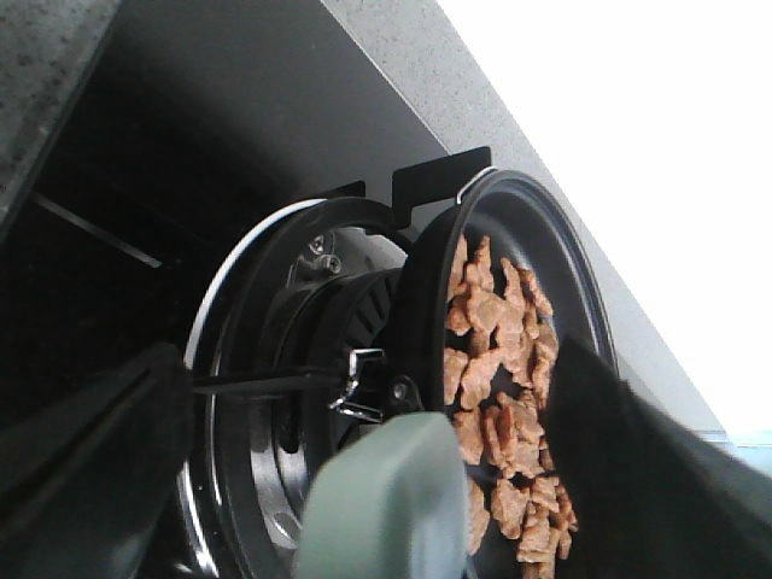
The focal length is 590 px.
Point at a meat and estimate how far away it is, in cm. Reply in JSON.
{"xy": [465, 421], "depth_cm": 19.2}
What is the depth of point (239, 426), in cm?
18.2
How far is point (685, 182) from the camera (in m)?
0.499
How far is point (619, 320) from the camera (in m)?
0.610
